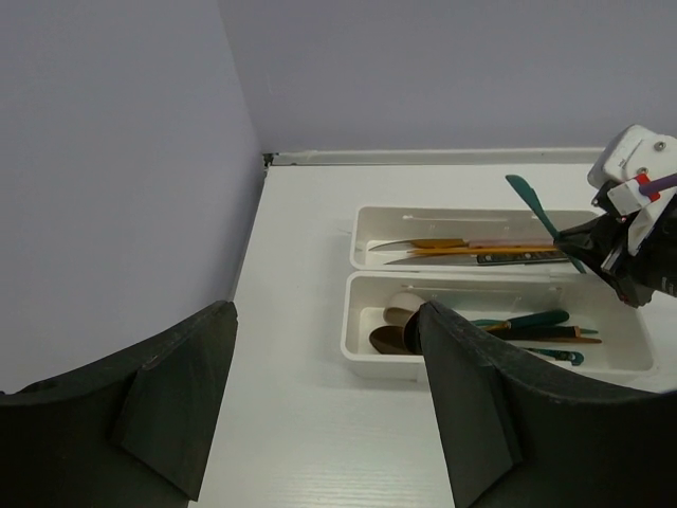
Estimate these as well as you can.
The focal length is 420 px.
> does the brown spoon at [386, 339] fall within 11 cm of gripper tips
no
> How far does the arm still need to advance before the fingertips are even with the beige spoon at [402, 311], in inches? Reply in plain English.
The approach-axis offset between the TCP and the beige spoon at [402, 311] is 5.4 in.
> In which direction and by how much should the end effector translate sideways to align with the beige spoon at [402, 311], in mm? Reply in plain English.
Measured sideways from the fingers, the position of the beige spoon at [402, 311] is 67 mm to the right.
